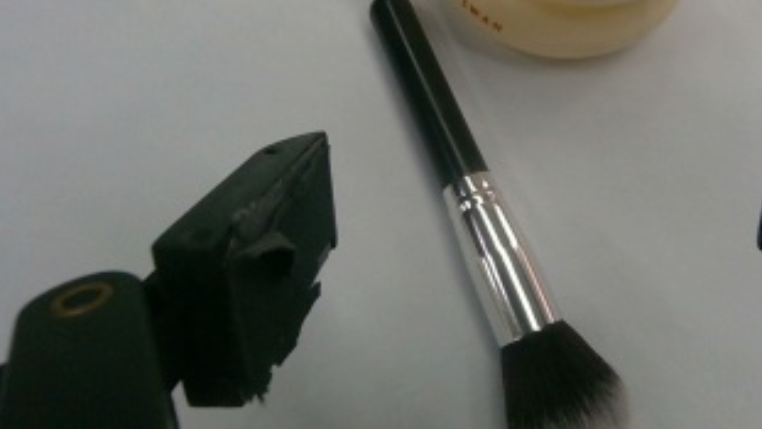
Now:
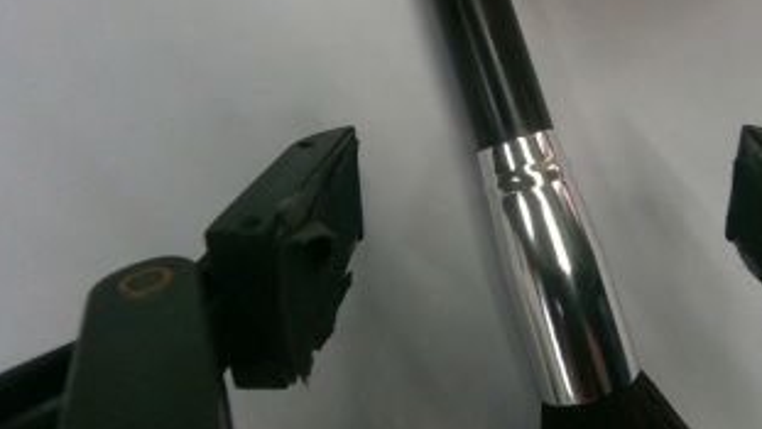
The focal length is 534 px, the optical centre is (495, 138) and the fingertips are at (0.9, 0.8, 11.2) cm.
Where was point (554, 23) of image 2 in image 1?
[485, 110]
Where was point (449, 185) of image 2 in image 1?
[424, 224]
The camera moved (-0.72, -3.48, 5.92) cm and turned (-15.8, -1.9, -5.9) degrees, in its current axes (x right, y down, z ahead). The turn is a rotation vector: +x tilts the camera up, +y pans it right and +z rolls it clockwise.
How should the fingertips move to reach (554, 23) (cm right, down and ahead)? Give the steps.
Match in image 1: (485, 110)
Lens distortion: small
Corrected for the turn = (485, 110) rotated by (15.8, 1.9, 5.9) degrees = (514, -44)
Disparity in y = -44 - 23 = -67 px
Pixels from centre = -44 - 138 = -182 px
Depth = (focal length * move down - pixels from centre * move ahead) / disparity = (534 * (-3.48) - (-182) * 5.92) / (-67) = (-1858.32 - (-1077.44)) / (-67) = -780.88 / (-67) = 11.7 cm
Right of the camera = (x - centre x) * depth / focal length = (554 - 495) * 11.7 / 534 = 1.3 cm
Down from the camera = (y - centre y) * depth / focal length = (23 - 138) * 11.7 / 534 = -2.5 cm
From the fingertips = (right, down, depth) - fingertips = (1.3, -2.5, 11.7) - (0.9, 0.8, 11.2) = (0.4, -3.3, 0.5) cm
Between the fingers? no
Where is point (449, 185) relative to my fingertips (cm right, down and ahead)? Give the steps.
Match in image 1: (424, 224)
Lens distortion: small
Corrected for the turn = (424, 224) rotated by (15.8, 1.9, 5.9) degrees = (441, 69)
Disparity in y = 69 - 185 = -116 px
Pixels from centre = 69 - 138 = -69 px
Depth = (focal length * move down - pixels from centre * move ahead) / disparity = (534 * (-3.48) - (-69) * 5.92) / (-116) = (-1858.32 - (-408.48)) / (-116) = -1449.84 / (-116) = 12.5 cm
Right of the camera = (x - centre x) * depth / focal length = (449 - 495) * 12.5 / 534 = -1.1 cm
Down from the camera = (y - centre y) * depth / focal length = (185 - 138) * 12.5 / 534 = 1.1 cm
From the fingertips = (right, down, depth) - fingertips = (-1.1, 1.1, 12.5) - (0.9, 0.8, 11.2) = (-2.0, 0.3, 1.3) cm
Between the fingers? maybe
